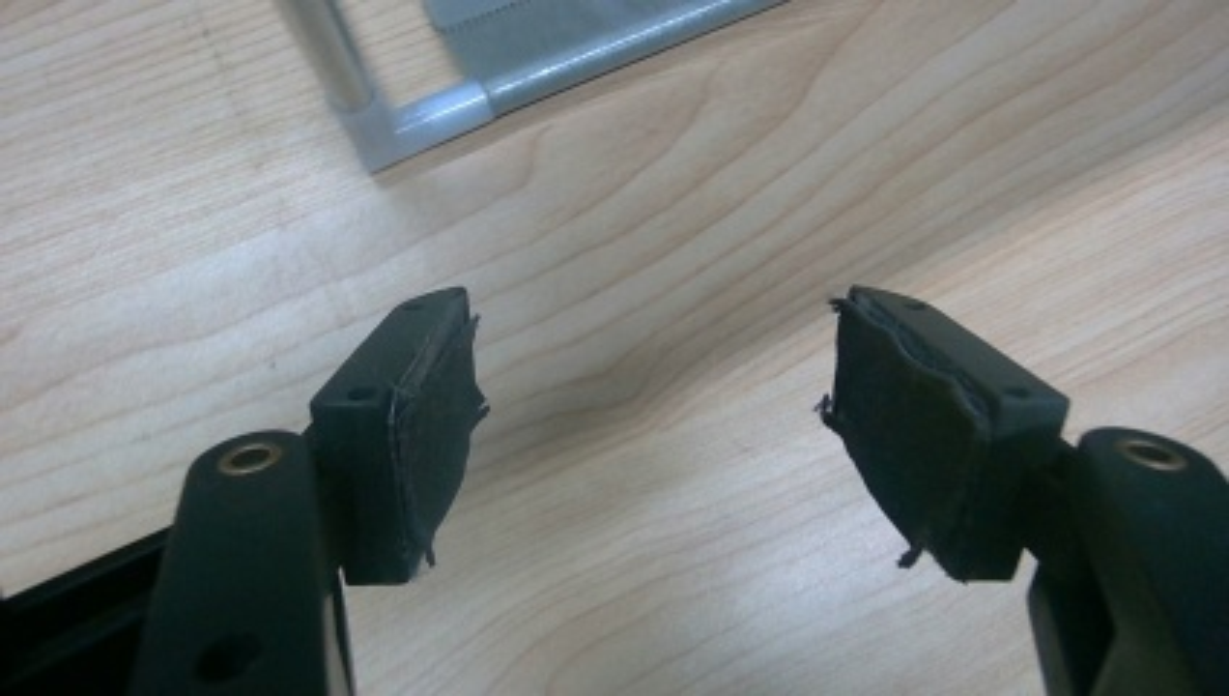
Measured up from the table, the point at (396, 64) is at 0 millimeters.
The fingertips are 52 millimeters off the table.
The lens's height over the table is 156 millimeters.
